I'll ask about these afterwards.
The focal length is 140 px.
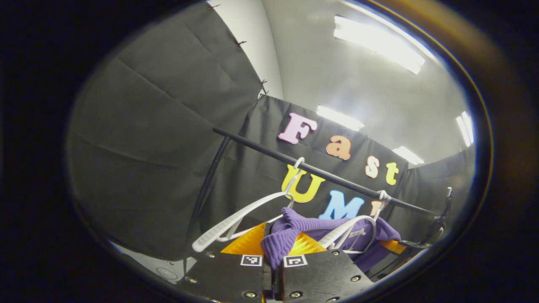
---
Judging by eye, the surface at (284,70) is 237.2 centimetres from the camera.
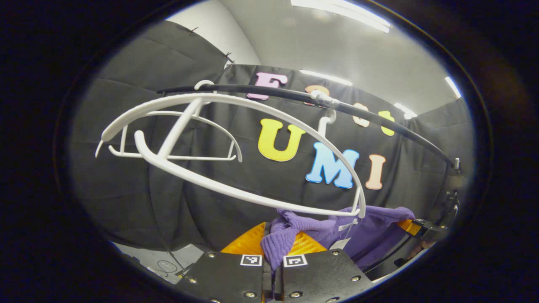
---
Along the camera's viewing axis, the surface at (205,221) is 81.4 centimetres out.
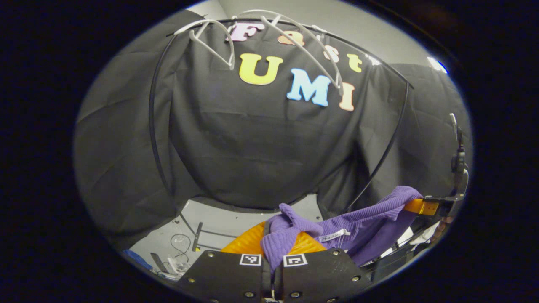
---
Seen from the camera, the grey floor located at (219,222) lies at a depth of 86.0 centimetres.
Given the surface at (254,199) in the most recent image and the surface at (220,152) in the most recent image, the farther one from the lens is the surface at (254,199) in the most recent image.
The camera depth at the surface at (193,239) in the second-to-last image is 78.1 centimetres.
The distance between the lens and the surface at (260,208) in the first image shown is 92.4 centimetres.
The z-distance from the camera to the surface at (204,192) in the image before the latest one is 85.2 centimetres.
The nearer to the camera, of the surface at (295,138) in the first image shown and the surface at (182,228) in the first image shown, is the surface at (182,228) in the first image shown.
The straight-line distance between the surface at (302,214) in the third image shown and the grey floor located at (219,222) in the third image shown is 77.3 centimetres.
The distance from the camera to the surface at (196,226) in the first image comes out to 77.9 centimetres.
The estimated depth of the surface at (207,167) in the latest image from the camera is 97.3 centimetres.
